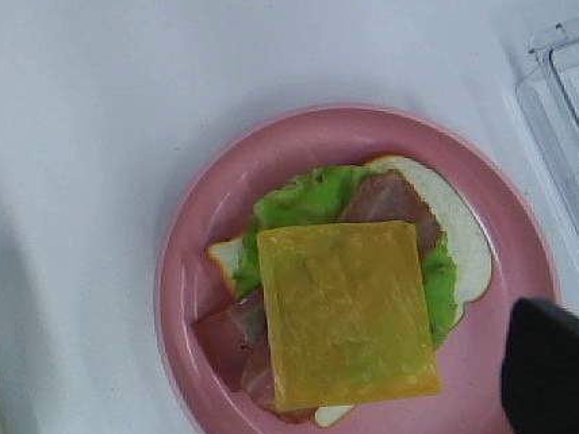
1. What's the camera depth reading for pixel (x=338, y=15) in inches?
approximately 15.8 inches
2. what is distance of pixel (x=403, y=302) to the camera
Use inches.
approximately 13.7 inches
3. Tell me how far into the scene pixel (x=23, y=12) sits, measured from the camera. Use inches.
approximately 14.9 inches
4. In this picture, how far from the camera is pixel (x=126, y=76) in inches?
approximately 15.0 inches
5. Between pixel (x=298, y=221) and pixel (x=126, y=76), what's the distance in inches?
approximately 5.3 inches
6. Say the depth of pixel (x=234, y=70). Use inches.
approximately 15.3 inches
7. From where this photo was taken, how far away is pixel (x=298, y=221) in inches?
approximately 14.0 inches
8. Compute the depth of pixel (x=72, y=415) in camera coordinates. Use inches.
approximately 14.0 inches
